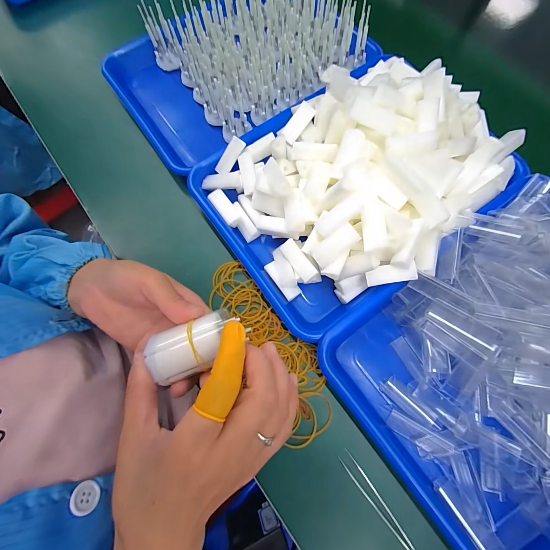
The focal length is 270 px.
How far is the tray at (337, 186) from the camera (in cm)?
29.1
